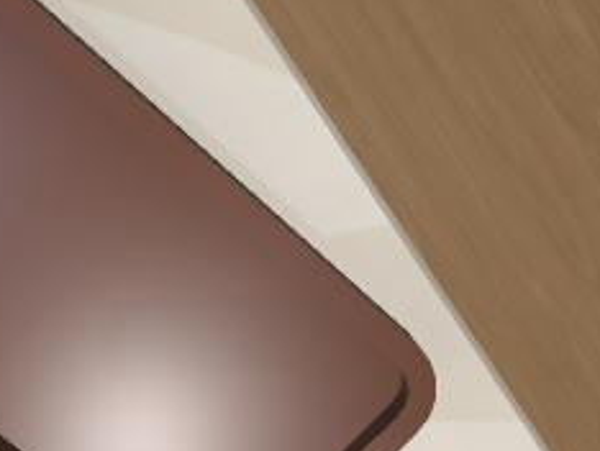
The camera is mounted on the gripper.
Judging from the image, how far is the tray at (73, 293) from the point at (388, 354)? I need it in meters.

0.086 meters

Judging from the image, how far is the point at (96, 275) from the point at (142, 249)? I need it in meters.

0.014 meters

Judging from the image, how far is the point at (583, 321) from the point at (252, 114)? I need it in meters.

0.962 meters

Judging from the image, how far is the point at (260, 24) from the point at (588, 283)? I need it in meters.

0.954 meters

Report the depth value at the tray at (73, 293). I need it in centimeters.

23.8 centimeters

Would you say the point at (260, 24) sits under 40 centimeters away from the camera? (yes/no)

Yes

